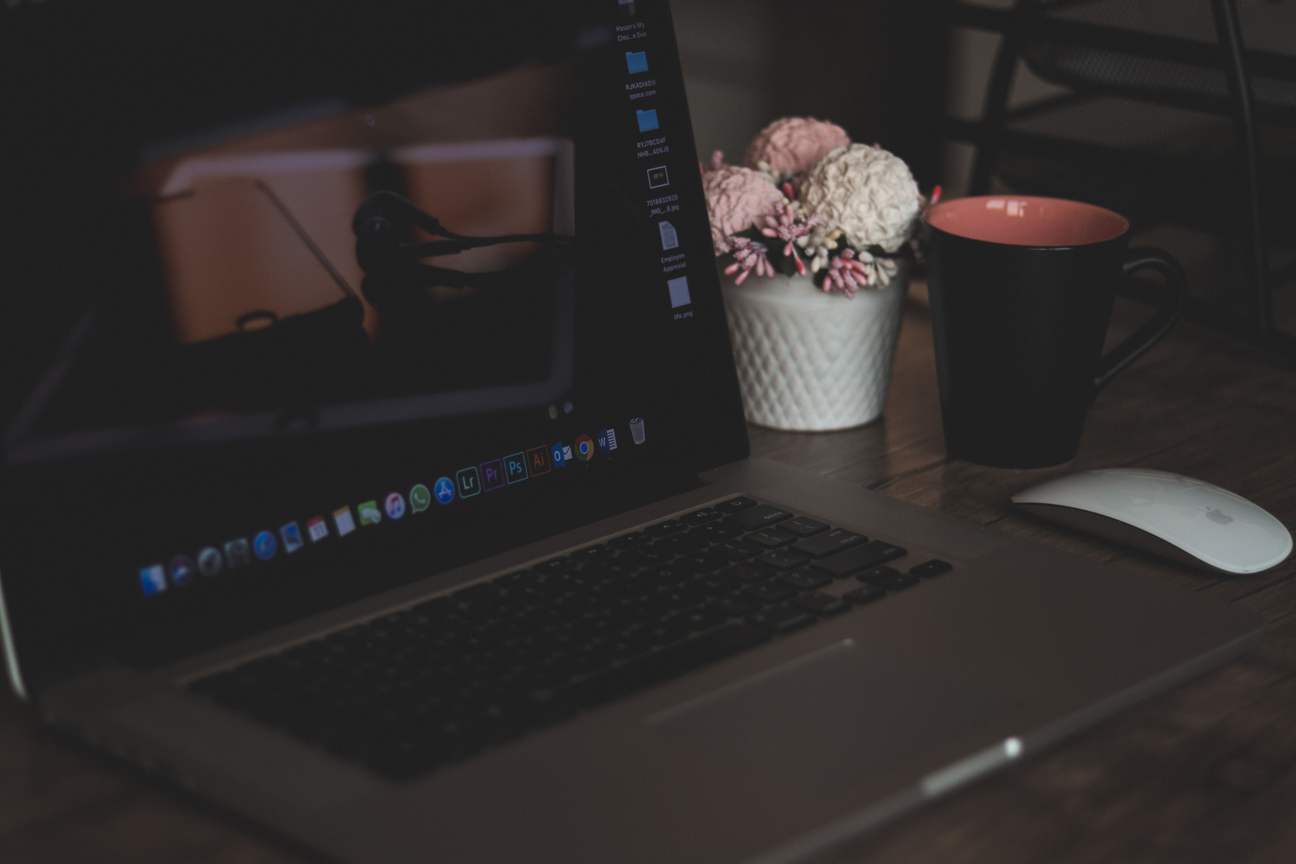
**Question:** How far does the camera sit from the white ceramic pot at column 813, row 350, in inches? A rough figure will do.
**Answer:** Maybe 33 inches.

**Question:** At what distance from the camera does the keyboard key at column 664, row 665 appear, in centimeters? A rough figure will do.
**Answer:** It's 62 centimeters away.

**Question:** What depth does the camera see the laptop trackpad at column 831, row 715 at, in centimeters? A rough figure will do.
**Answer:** It's 60 centimeters away.

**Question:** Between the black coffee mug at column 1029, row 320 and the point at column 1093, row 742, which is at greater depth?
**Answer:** I'd go with the black coffee mug at column 1029, row 320.

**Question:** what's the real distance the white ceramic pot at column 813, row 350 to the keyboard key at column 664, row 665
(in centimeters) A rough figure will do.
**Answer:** It's about 25 centimeters.

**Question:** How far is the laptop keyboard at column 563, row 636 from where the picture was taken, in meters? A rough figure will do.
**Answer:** About 0.62 meters from the camera.

